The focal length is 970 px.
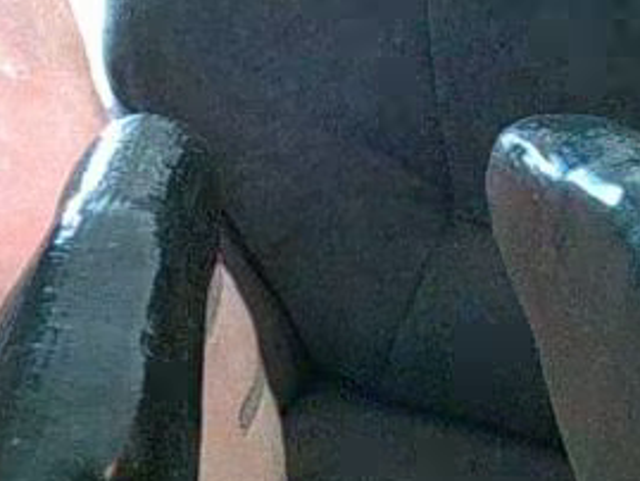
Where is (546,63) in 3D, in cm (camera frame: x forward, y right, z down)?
(48.5, 11.3, -9.0)

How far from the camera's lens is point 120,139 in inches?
3.54

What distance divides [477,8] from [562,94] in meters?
0.064

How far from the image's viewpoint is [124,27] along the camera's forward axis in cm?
62.4

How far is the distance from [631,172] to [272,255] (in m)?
0.510

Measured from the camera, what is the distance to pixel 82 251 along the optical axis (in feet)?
0.227

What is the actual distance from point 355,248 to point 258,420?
0.142 meters

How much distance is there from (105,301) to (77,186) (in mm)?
19

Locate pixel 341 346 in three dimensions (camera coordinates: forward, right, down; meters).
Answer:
(0.579, 0.011, 0.062)

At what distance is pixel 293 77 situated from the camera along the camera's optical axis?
1.801 feet

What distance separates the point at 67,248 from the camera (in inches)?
2.74

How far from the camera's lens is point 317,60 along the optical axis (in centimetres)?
54.1

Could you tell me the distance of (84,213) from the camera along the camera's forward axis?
74 mm

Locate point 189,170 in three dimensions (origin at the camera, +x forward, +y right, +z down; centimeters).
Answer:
(9.0, -1.3, -0.7)

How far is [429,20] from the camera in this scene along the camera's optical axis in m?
0.510

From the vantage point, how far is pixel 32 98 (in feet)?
1.141
